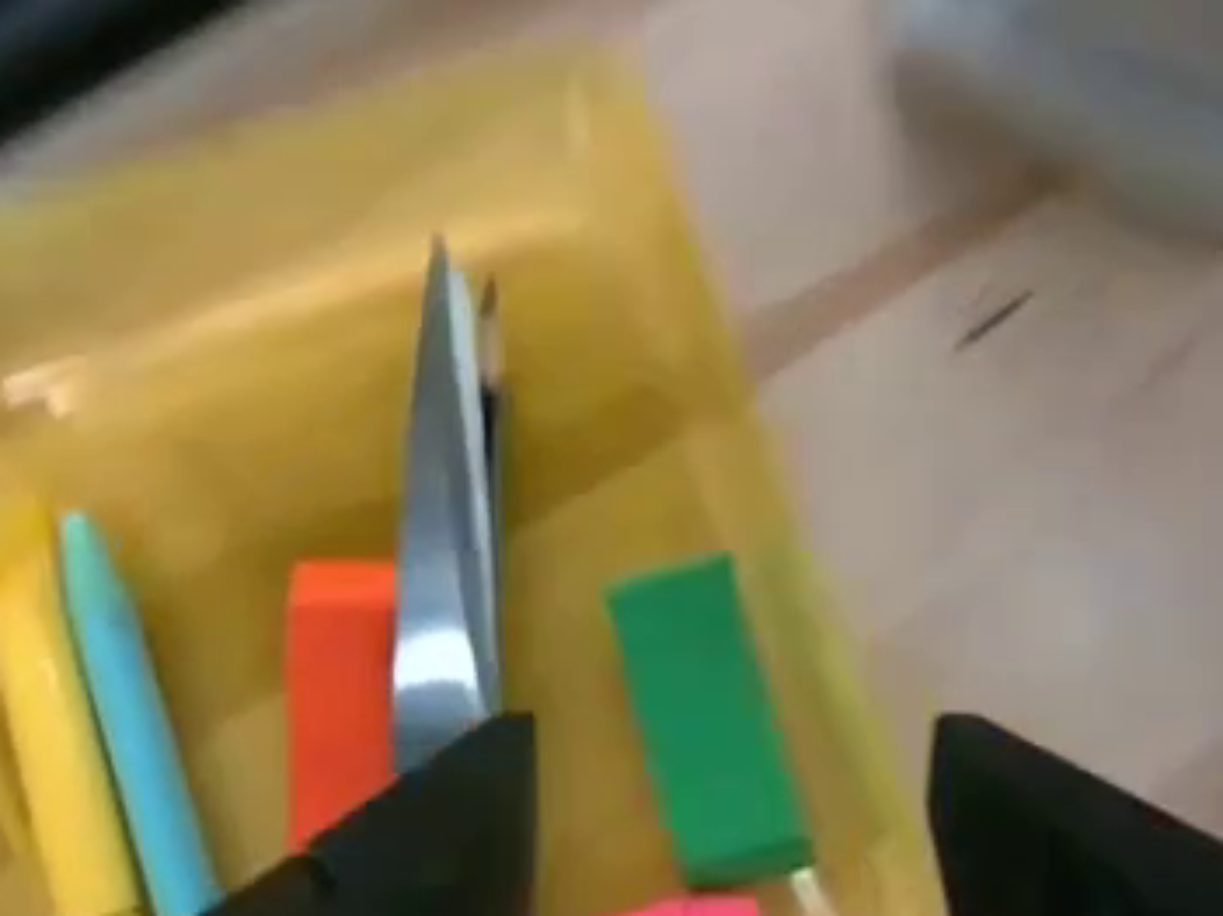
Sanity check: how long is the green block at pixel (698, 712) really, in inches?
1.9 inches.
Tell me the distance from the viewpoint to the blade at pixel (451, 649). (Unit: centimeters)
15.3 centimeters.
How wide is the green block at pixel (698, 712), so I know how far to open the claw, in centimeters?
1.9 centimeters.
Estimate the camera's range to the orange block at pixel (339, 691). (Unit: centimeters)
16.0 centimeters.
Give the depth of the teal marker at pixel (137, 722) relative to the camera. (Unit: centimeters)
15.8 centimeters.
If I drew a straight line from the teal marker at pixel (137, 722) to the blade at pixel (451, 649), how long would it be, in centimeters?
4.7 centimeters.
